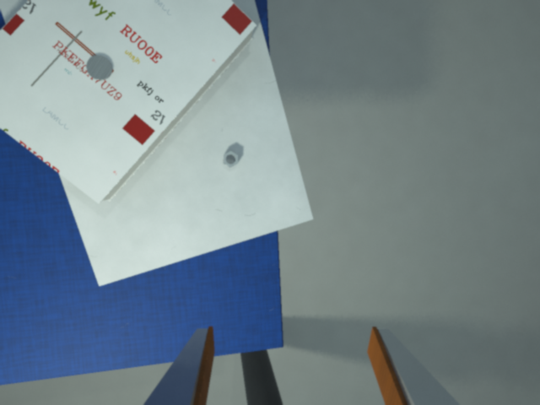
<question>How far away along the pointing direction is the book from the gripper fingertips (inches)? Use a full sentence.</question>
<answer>Only counting the approach direction, the book is forward of the fingertip plane by 10.1in.</answer>
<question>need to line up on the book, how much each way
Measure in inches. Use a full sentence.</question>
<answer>Before approaching the book, the arm must first move 5.9in to the left and 1.3in up.</answer>
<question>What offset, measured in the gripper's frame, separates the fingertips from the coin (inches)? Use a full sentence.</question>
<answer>Seen from the gripper's frame, the fingertips reach the coin by moving 6.6in to the left, 2.6in up and 10.4in forward.</answer>
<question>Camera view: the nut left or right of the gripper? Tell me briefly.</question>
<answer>The nut is positioned to the gripper's left.</answer>
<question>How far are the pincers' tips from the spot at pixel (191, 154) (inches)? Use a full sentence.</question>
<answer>The gap from the gripper tips to the spot at pixel (191, 154) is around 11.7in.</answer>
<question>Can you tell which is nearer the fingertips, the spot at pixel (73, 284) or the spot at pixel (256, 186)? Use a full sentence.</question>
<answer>Given the spot at pixel (73, 284) and the spot at pixel (256, 186), the closer one to the gripper is the spot at pixel (256, 186).</answer>
